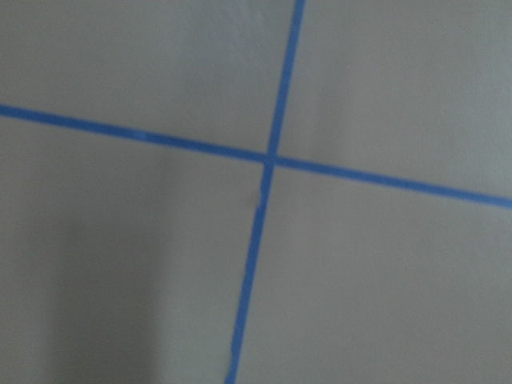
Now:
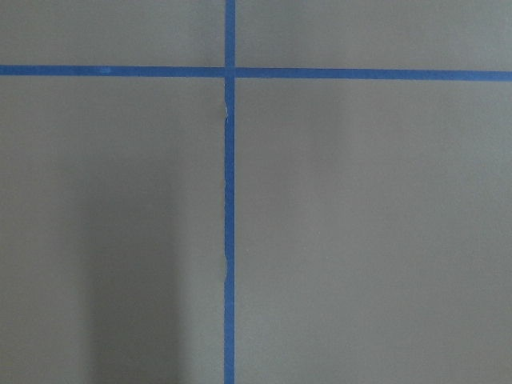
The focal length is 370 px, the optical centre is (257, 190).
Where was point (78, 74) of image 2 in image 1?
[111, 134]
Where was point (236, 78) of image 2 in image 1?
[275, 165]
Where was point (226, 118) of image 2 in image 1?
[257, 205]
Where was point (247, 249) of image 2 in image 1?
[257, 345]
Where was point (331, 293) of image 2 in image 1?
out of view
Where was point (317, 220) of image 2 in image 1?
[333, 324]
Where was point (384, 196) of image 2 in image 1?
[403, 309]
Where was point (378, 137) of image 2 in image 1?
[406, 248]
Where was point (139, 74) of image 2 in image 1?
[176, 145]
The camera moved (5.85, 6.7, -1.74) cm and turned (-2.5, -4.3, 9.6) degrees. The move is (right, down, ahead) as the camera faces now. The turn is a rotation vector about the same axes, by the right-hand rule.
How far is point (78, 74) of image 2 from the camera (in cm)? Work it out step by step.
Same point in image 1: (111, 134)
Lens distortion: small
Corrected for the turn = (111, 134) rotated by (2.5, 4.3, -9.6) degrees = (133, 142)
Shift in y = 142 − 74 = 68 px
Pixels from centre = 142 − 190 = -48 px
Depth = (focal length × move down − pixels from centre × move ahead) ÷ shift = (370 × 6.7 − (-48) × (-1.74)) ÷ 68 = (2479 − 83.52) ÷ 68 = 2395.48 ÷ 68 = 35.2 cm
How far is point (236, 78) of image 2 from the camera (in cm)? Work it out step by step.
Same point in image 1: (275, 165)
Lens distortion: small
Corrected for the turn = (275, 165) rotated by (2.5, 4.3, -9.6) degrees = (297, 144)
Shift in y = 144 − 78 = 66 px
Pixels from centre = 144 − 190 = -46 px
Depth = (focal length × move down − pixels from centre × move ahead) ÷ shift = (370 × 6.7 − (-46) × (-1.74)) ÷ 66 = (2479 − 80.04) ÷ 66 = 2398.96 ÷ 66 = 36.3 cm
